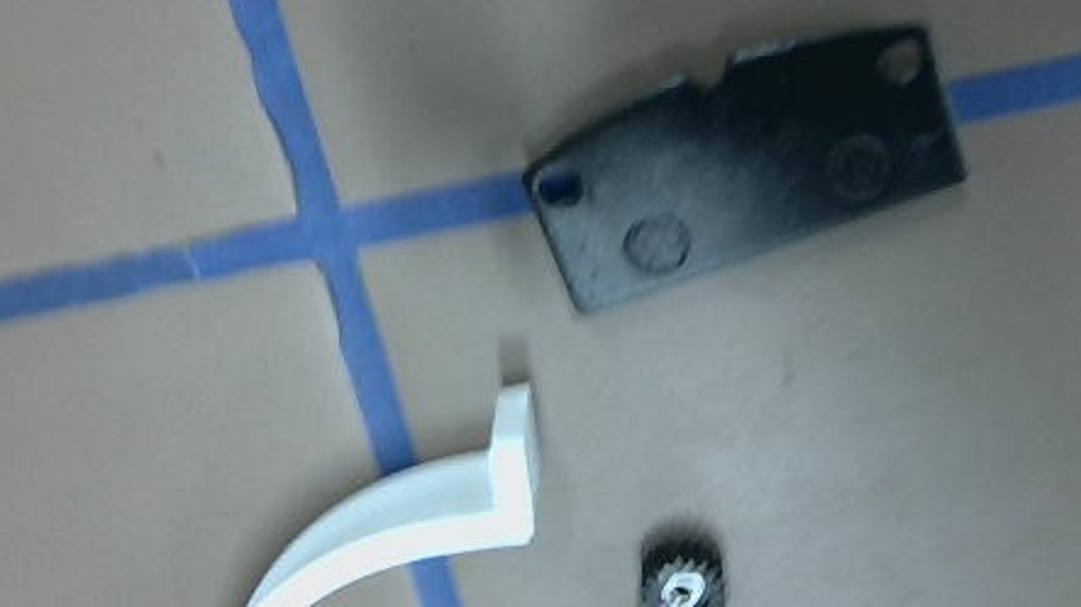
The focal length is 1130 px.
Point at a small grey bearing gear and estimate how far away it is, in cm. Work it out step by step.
Position in the image: (684, 569)
Endpoints: (640, 586), (723, 586)
Size in the image = 723 − 640 = 83 px
Physical size ≈ 2.0 cm
Depth = focal length × physical size / size in the image = 1130 × 2.0 / 83 = 27.2 cm
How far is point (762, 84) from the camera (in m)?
0.231
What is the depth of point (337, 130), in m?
0.244
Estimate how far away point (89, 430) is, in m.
0.265
